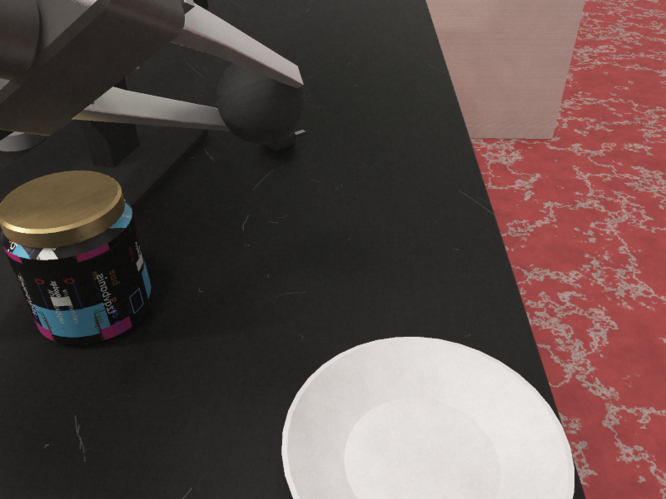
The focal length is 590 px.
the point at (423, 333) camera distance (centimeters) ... 43
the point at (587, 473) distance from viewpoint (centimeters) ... 102
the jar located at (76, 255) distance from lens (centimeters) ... 38
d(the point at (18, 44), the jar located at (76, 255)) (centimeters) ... 18
